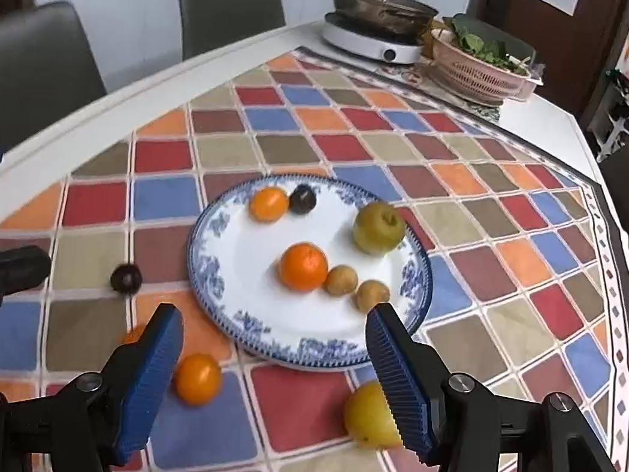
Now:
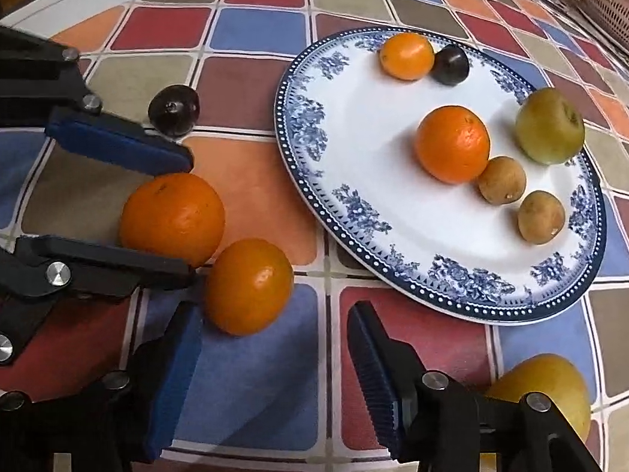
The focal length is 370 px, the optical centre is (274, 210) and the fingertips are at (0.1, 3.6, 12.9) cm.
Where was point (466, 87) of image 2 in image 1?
[316, 211]
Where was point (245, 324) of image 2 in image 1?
[199, 399]
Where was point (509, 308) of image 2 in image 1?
[353, 359]
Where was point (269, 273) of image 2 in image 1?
[208, 370]
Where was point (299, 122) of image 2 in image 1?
[205, 275]
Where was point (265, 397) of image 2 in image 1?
[221, 434]
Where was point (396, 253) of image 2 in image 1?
[276, 343]
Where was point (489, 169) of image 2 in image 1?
[329, 277]
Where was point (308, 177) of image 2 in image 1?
[217, 311]
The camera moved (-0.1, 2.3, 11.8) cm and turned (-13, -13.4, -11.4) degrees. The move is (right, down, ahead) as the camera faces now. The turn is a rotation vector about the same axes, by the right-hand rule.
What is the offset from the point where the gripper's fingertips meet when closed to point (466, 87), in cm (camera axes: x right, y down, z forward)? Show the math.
Same point in image 1: (316, 211)
Lens distortion: too large to triangulate
Depth ≈ 22.6 cm
Right of the camera ≈ 13.5 cm
Down from the camera ≈ -8.8 cm
From the fingertips = (right, down, depth) - fingertips = (13.5, -8.8, 22.6) - (0.1, 3.6, 12.9) = (13.4, -12.4, 9.7) cm
Is that point where the fingertips would close? no
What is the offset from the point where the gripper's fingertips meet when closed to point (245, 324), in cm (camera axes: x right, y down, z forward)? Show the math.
Same point in image 1: (199, 399)
Lens distortion: too large to triangulate
Depth ≈ 12.2 cm
Right of the camera = (x - centre x) × depth / focal length = (245 - 274) × 12.2 / 370 = -1.0 cm
Down from the camera = (y - centre y) × depth / focal length = (324 - 210) × 12.2 / 370 = 3.8 cm
From the fingertips = (right, down, depth) - fingertips = (-1.0, 3.8, 12.2) - (0.1, 3.6, 12.9) = (-1.1, 0.2, -0.7) cm
Is that point where the fingertips would close? yes
